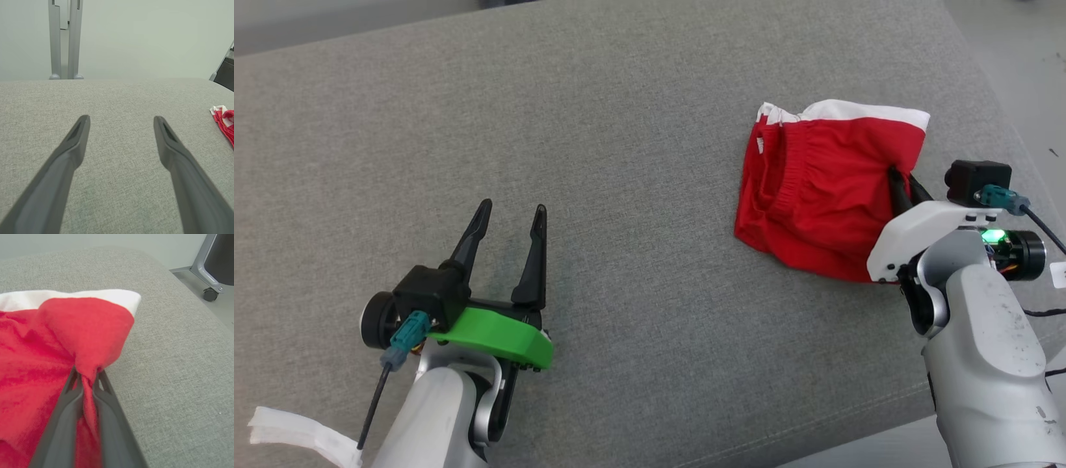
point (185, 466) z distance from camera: 13.2 cm
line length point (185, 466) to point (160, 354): 9.8 cm
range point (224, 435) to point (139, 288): 19.2 cm
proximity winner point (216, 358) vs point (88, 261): point (216, 358)
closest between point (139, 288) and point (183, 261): point (139, 288)
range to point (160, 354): 18.9 cm
